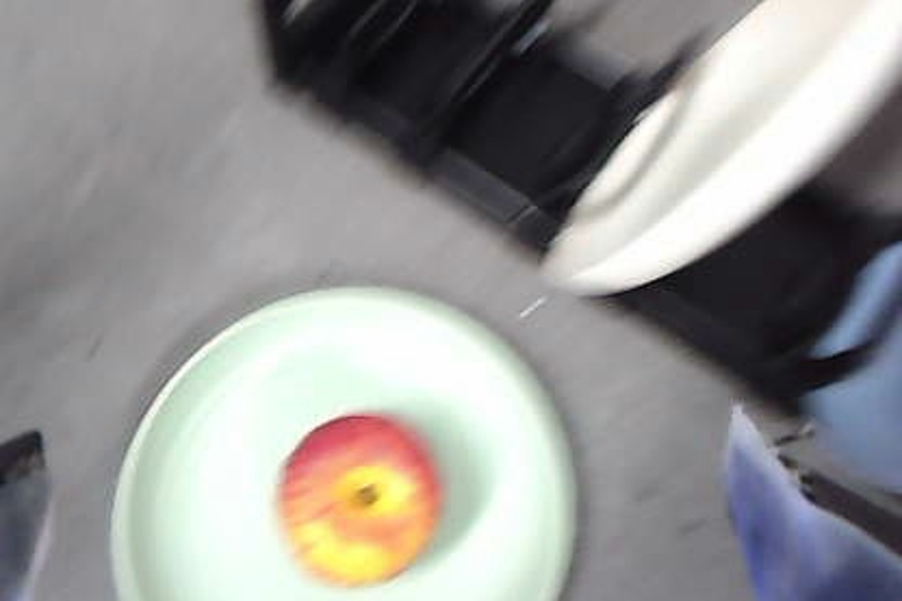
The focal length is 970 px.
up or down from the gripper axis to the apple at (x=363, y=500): down
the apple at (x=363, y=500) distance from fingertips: 27 cm
